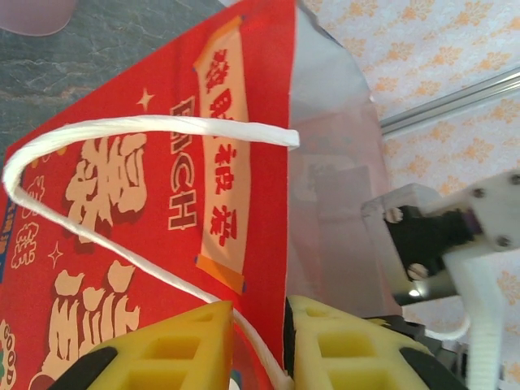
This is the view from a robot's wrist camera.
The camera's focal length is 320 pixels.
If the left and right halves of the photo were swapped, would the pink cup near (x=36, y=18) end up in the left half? no
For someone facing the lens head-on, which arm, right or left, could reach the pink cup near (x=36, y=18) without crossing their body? right
